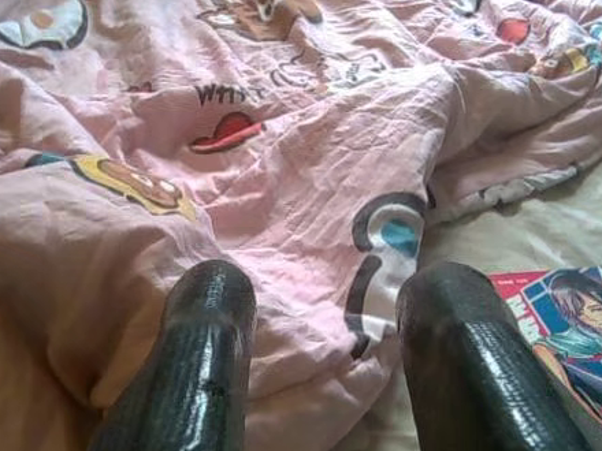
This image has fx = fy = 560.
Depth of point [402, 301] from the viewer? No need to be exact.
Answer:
It's 10 cm away.
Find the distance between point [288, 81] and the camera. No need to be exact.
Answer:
Estimated at 61 cm.
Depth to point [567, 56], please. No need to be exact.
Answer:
Roughly 59 cm from the viewpoint.
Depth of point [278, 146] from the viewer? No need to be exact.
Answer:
Point [278, 146] sits about 41 cm away.
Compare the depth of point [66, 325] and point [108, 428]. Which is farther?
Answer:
I'd go with point [66, 325].
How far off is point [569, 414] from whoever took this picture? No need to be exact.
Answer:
It's about 6 cm away.
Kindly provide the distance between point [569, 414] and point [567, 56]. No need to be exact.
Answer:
Just about 62 cm.
